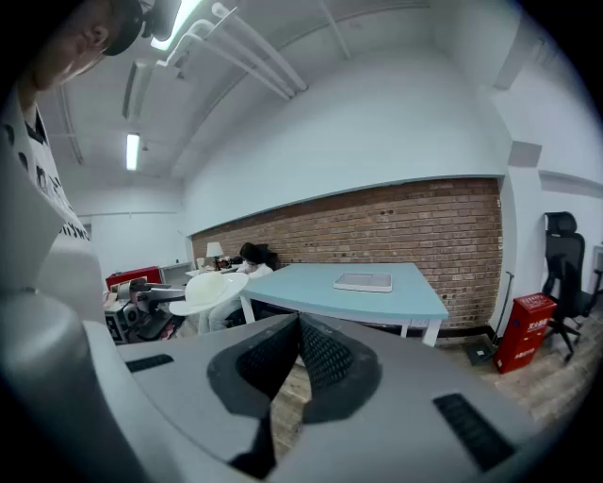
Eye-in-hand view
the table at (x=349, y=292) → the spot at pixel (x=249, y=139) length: 7 feet
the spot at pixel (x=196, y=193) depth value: 9 feet
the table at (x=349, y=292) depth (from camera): 2 feet
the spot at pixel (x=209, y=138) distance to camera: 7 feet
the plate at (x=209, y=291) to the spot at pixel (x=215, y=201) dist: 8 feet
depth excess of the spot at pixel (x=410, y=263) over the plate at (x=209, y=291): 3 feet
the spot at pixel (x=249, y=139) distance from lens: 6 feet
